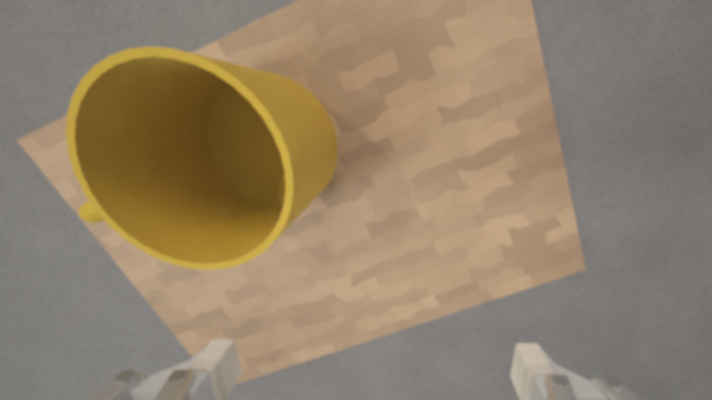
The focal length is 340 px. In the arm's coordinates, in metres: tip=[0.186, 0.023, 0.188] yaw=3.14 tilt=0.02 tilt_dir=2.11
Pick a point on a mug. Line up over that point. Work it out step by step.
Mug: at (197, 154)
Spot straight below the gripper: (390, 227)
Gap right in the picture: about -0.116 m
Gap up in the picture: about 0.054 m
Picture right, in the arm's axes = (cos(yaw), sin(yaw)) = (cos(3.14), sin(3.14)) = (-1.000, 0.002)
Picture up, in the arm's axes = (-sin(yaw), cos(yaw)) = (-0.002, -1.000)
Move = gap right * picture right + gap up * picture up = -0.116 * (-1.000, 0.002) + 0.054 * (-0.002, -1.000) = (0.116, -0.054) m
Target = tip + move = (0.186, 0.023) + (0.116, -0.054) = (0.302, -0.031) m
Length of the move = sqrt(0.116^2 + (-0.054)^2) = 0.128 m
Already lined up (within 0.02 m)? 0.128 >= 0.02, so no
